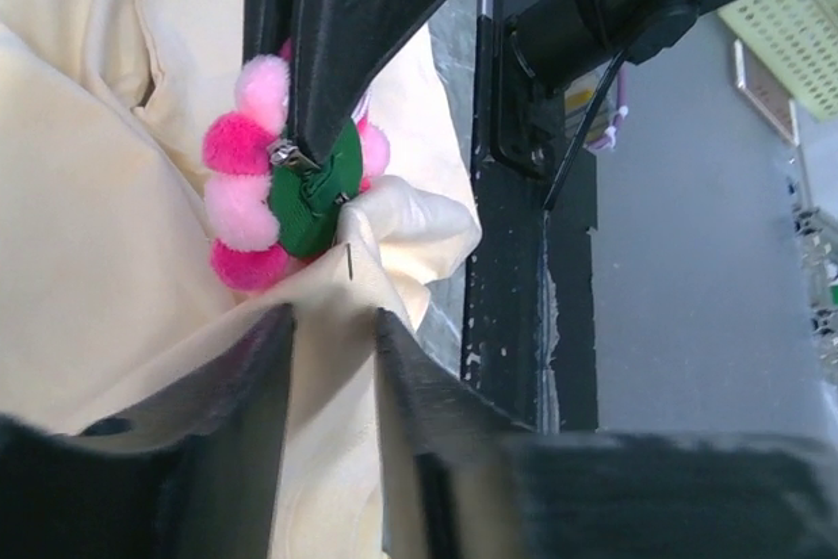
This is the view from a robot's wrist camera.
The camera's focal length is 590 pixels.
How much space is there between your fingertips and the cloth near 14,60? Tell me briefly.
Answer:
Distance from the fingertips to the cloth near 14,60: 17.2cm.
